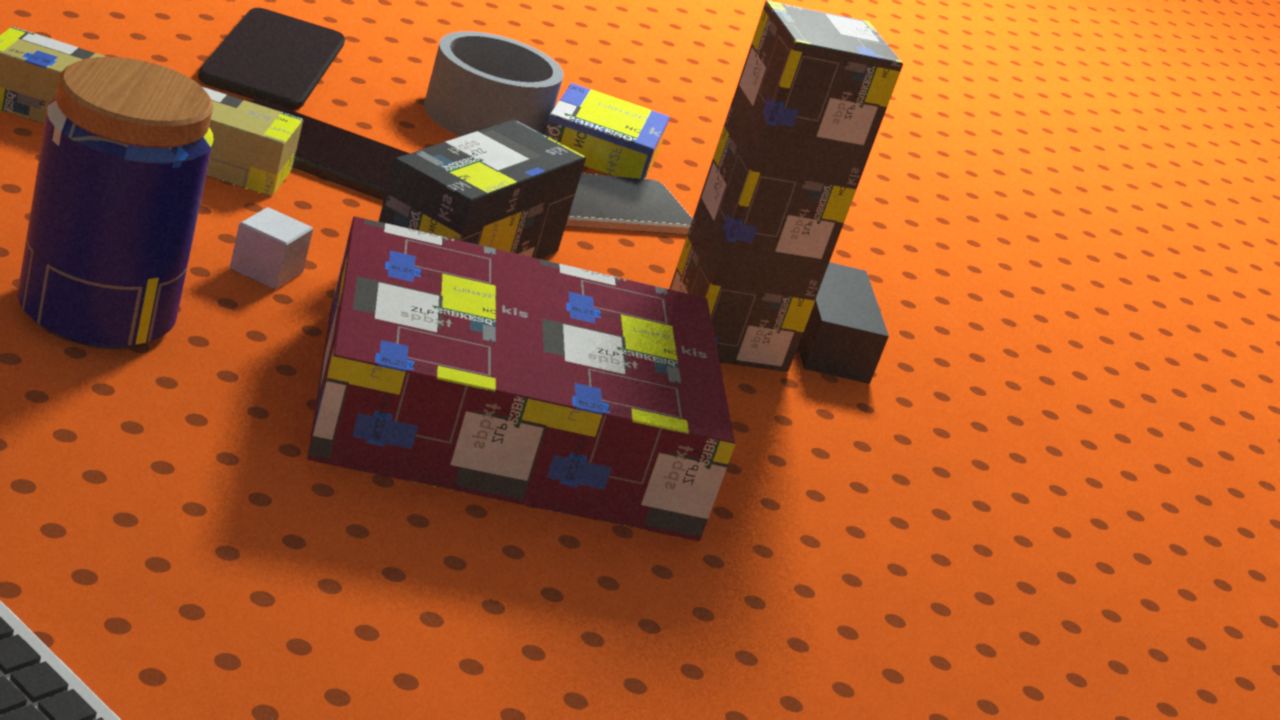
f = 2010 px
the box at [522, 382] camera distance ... 1.01 m.
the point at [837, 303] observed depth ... 1.27 m.
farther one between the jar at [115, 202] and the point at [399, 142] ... The point at [399, 142].
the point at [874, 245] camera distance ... 1.46 m.
